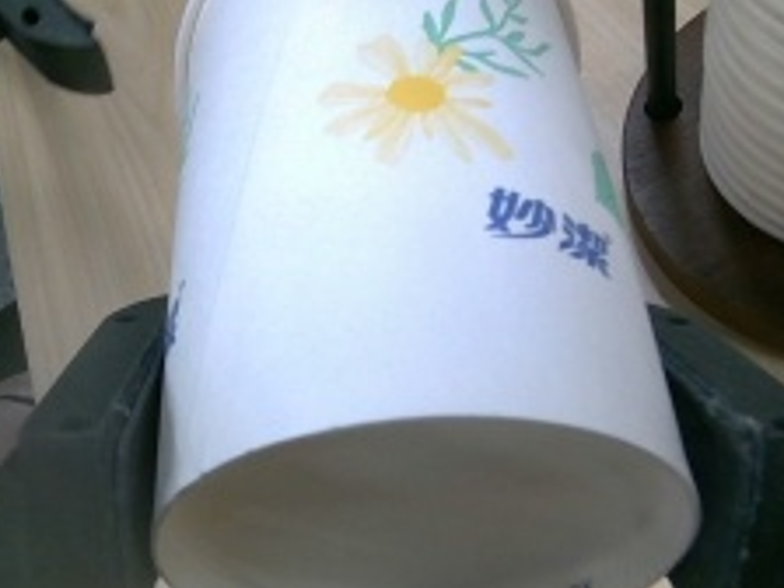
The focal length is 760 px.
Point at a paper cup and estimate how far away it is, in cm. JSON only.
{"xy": [425, 495], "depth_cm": 6.3}
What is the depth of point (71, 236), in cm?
26.6
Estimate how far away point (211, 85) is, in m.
0.083
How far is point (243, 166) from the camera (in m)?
0.071
